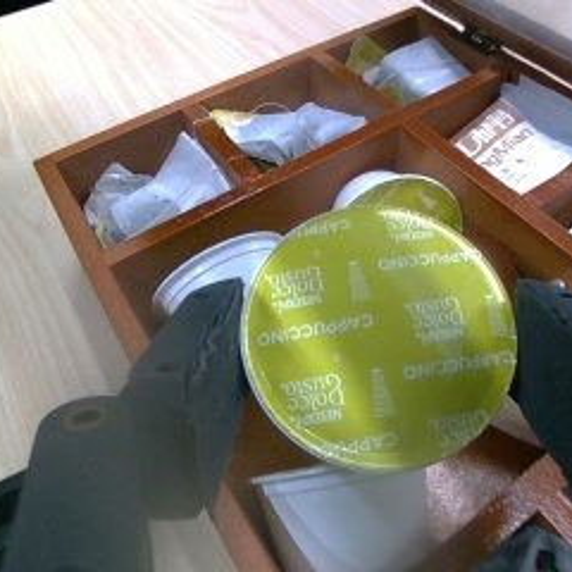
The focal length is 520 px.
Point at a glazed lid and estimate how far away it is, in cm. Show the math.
Location: (380, 342)
Edge pixels: (244, 337), (515, 337)
Size in pixels = 515 - 244 = 271 px
True size: about 4.5 cm
Depth = focal length * true size / size in pixels = 520 * 4.5 / 271 = 8.6 cm
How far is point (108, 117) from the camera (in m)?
0.301
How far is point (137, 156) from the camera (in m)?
0.214
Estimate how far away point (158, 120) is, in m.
0.211
